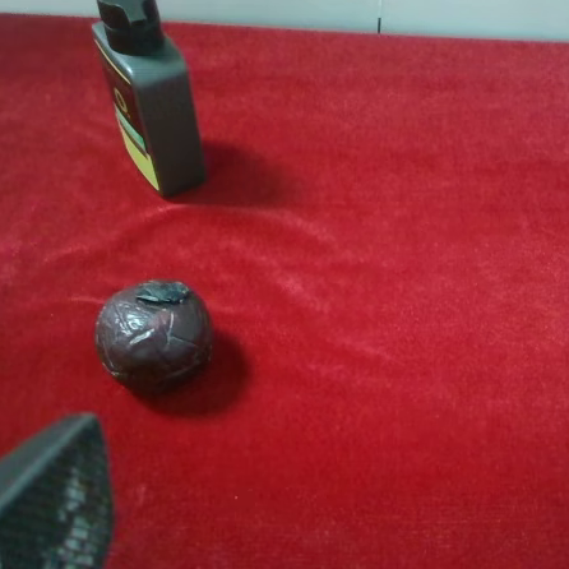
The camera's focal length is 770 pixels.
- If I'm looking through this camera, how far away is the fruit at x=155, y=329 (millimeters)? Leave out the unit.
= 385
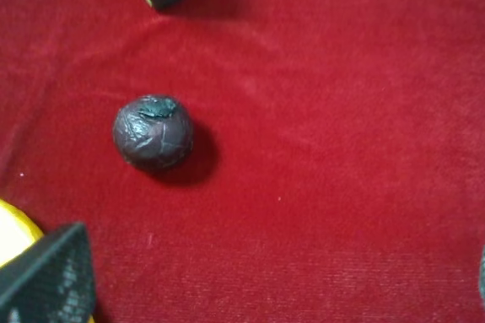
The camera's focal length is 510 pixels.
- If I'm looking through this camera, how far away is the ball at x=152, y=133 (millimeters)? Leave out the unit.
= 362
